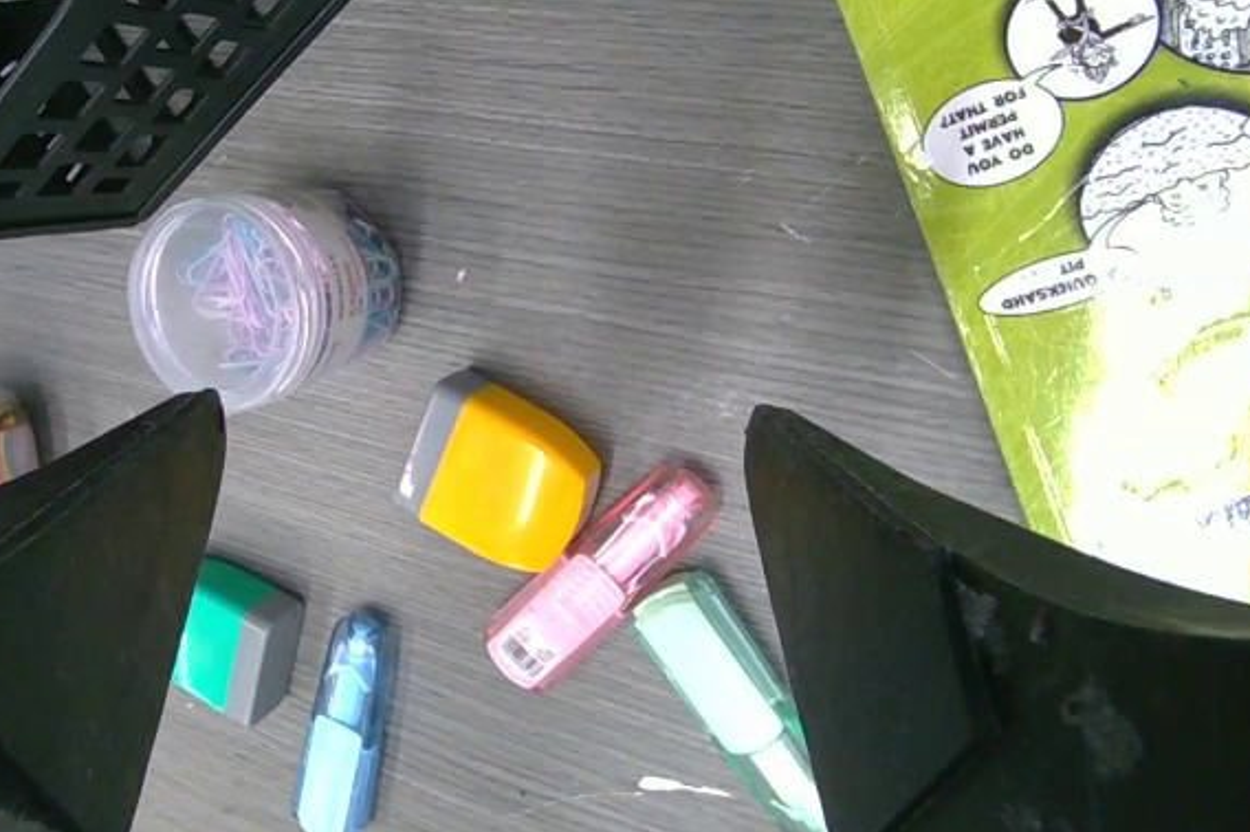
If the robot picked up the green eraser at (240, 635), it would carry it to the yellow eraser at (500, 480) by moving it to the right in the frame.
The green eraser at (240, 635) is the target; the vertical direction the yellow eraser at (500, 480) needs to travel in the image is down.
